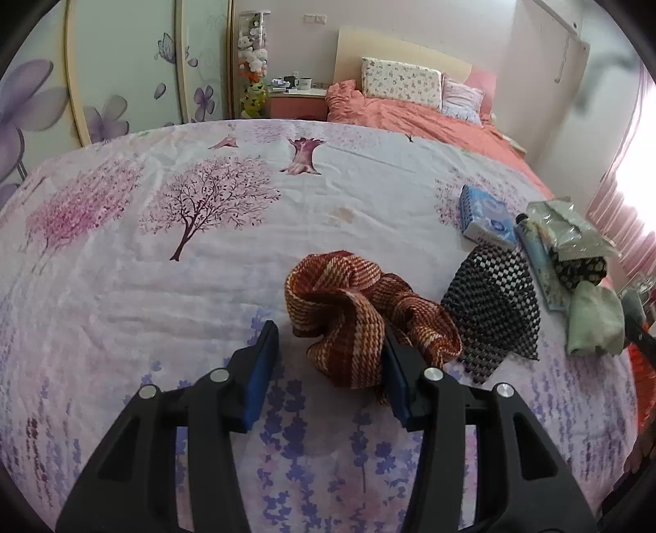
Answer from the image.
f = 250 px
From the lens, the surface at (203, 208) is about 182 millimeters away.
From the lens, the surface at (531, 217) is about 209 millimeters away.
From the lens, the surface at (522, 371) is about 120 millimeters away.
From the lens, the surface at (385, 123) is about 1110 millimeters away.
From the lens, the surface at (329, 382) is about 113 millimeters away.
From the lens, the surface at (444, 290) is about 156 millimeters away.
